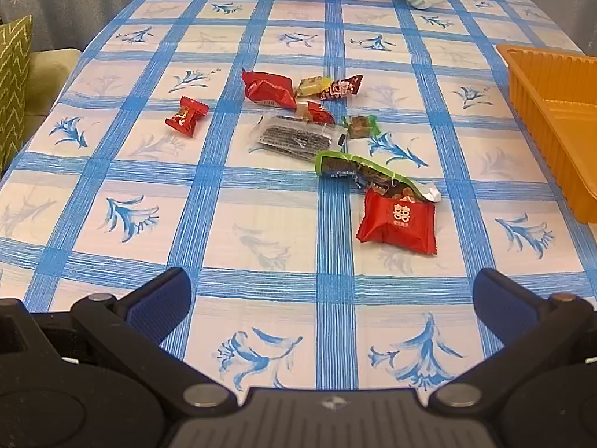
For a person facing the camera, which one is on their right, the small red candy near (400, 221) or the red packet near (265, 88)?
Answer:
the red packet
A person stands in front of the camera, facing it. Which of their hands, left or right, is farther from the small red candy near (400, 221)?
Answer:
right
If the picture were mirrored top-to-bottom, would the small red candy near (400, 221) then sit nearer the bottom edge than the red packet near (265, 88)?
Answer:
no
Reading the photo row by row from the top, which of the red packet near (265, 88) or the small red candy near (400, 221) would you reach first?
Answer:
the red packet
